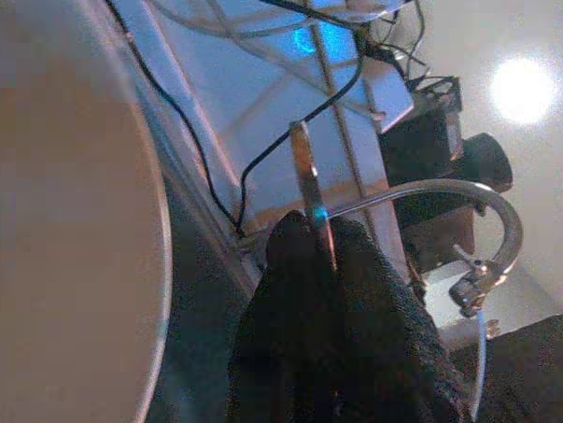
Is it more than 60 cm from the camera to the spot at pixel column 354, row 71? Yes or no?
no

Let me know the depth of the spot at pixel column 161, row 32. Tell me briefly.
Approximately 40.3 cm.

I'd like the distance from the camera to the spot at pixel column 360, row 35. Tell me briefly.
Approximately 41.7 cm.

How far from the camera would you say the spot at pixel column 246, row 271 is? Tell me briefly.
That's 50.5 cm.

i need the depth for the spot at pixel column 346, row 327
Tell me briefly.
That's 6.4 cm.

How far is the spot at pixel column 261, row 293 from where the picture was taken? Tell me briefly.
The camera is 7.1 cm from the spot at pixel column 261, row 293.

